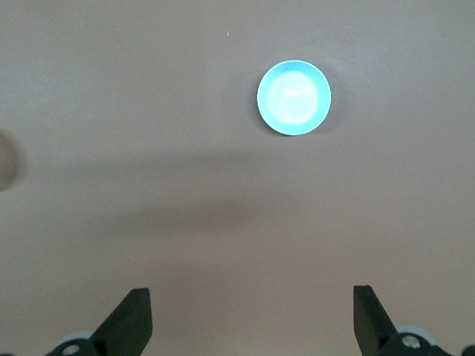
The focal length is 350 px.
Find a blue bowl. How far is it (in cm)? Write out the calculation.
Location: (293, 92)
Endpoints: (293, 60), (293, 134)
Size in pixels = 134 - 60 = 74 px
Actual size: about 12.3 cm
Depth = focal length * actual size / size in pixels = 350 * 12.3 / 74 = 58.2 cm
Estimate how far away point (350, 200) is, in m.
0.63
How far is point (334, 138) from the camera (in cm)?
61.1
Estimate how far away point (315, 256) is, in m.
0.65
